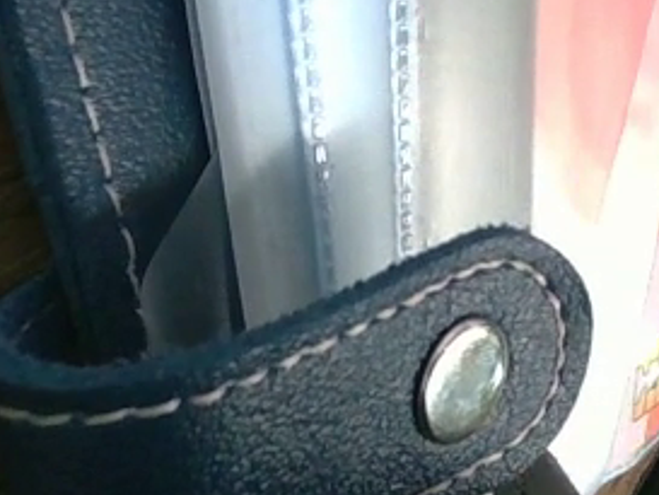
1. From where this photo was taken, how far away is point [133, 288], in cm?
~6.6 centimeters
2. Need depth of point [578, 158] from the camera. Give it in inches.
~3.9 inches
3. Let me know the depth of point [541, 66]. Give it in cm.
~9.1 centimeters
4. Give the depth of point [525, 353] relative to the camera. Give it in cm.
~7.2 centimeters
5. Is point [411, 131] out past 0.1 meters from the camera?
nope
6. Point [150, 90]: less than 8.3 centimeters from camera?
yep
